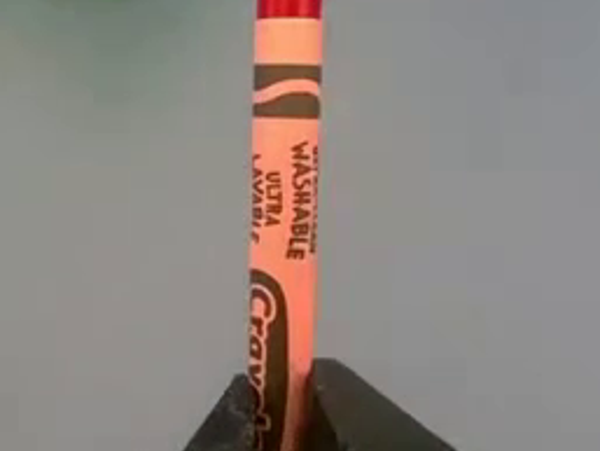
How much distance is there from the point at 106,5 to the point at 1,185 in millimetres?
63

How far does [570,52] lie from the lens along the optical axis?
23.4 centimetres

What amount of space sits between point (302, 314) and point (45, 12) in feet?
0.524

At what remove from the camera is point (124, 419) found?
17.7 cm

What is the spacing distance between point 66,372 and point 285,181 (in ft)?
0.362

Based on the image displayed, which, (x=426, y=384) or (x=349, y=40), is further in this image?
(x=349, y=40)

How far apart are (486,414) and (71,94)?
138 millimetres

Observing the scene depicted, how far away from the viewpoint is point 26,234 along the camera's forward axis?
19.0 cm

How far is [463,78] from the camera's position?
226mm

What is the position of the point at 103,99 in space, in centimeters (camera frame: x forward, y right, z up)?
(20.8, -5.5, 3.5)

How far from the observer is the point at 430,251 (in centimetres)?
20.5

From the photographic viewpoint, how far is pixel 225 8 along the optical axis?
22.4 cm

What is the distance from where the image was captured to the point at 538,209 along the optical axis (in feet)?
0.702

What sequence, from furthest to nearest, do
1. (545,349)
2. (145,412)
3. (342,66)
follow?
(342,66)
(545,349)
(145,412)

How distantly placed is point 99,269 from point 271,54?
0.113 metres

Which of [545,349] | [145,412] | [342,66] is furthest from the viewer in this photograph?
[342,66]

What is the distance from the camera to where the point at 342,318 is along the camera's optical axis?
7.67 inches

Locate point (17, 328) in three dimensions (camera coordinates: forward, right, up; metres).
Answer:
(0.181, -0.071, -0.026)

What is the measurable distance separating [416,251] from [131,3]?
0.108 metres

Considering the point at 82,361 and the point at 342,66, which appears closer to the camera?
the point at 82,361

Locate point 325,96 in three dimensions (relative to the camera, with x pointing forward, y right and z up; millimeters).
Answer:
(218, 6, 36)

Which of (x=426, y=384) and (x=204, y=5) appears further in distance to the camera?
(x=204, y=5)

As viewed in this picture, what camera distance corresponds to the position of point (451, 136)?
218 mm
